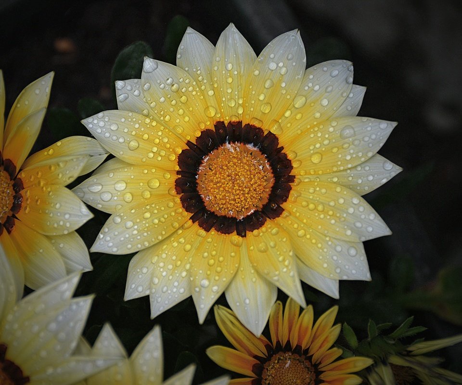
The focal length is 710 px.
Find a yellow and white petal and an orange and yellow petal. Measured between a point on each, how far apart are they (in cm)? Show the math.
Yellow and white petal: at (337, 144), depth ≈ 17.2 cm
Orange and yellow petal: at (136, 139), depth ≈ 17.4 cm
Gap in the image plane ≈ 4.9 cm
Depth gap = 17.4 − 17.2 = 0.2 cm
Straight-line distance = √(gap in the image plane² + depth gap²) = √(4.9² + 0.2²) = 4.9 cm
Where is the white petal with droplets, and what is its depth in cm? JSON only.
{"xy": [250, 295], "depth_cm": 16.9}
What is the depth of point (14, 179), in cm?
17.5
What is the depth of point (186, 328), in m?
0.20
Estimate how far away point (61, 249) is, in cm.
17.3
